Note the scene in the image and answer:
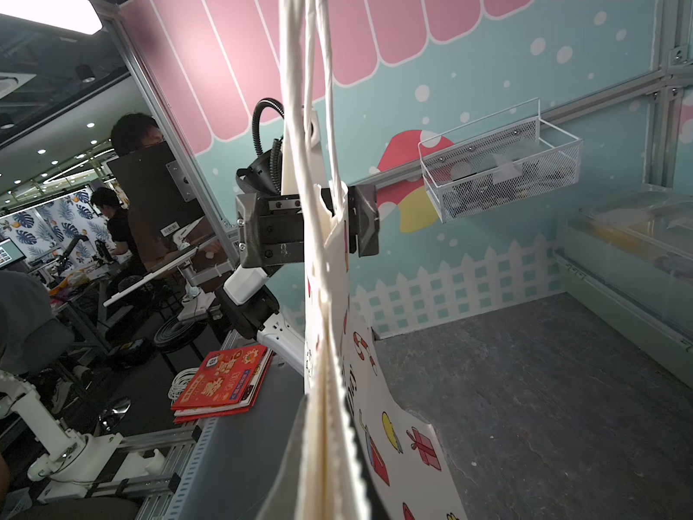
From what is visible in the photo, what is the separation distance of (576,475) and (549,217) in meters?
0.518

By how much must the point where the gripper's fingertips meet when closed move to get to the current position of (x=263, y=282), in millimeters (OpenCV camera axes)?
(-146, -10, 425)

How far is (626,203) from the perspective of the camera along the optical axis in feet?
2.171

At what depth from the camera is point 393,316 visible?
90.6 centimetres

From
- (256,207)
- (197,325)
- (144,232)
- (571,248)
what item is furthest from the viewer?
(197,325)

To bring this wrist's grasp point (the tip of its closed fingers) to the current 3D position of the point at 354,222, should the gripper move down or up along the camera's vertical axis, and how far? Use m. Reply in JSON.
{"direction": "up", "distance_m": 0.085}

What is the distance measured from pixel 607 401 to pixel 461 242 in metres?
0.398

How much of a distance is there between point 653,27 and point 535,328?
60.5cm

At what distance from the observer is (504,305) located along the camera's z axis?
2.893ft

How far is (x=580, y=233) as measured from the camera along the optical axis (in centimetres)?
67.6

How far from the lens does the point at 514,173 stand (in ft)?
1.866

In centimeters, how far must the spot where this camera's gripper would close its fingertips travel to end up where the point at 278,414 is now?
75.8

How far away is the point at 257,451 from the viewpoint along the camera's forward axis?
69.0cm

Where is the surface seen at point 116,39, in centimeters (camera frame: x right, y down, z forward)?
(-49.0, -43.8, 56.7)

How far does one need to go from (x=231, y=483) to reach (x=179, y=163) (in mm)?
706

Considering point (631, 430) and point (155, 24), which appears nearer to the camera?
point (631, 430)

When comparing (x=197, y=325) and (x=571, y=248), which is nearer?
(x=571, y=248)

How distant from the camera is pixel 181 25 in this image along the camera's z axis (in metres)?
0.581

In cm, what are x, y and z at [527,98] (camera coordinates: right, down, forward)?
(38.7, -32.5, 65.3)

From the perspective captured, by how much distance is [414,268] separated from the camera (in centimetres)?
83.5

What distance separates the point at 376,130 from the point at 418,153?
0.364 feet

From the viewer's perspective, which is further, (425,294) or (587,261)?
(425,294)

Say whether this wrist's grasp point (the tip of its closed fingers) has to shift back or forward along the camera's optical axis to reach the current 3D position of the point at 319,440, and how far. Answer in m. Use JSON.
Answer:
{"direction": "back", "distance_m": 0.023}

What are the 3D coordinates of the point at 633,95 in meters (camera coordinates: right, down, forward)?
(0.587, -0.316, 0.639)

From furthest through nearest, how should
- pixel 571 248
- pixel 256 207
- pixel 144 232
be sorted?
pixel 144 232
pixel 571 248
pixel 256 207

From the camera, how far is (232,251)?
0.794 m
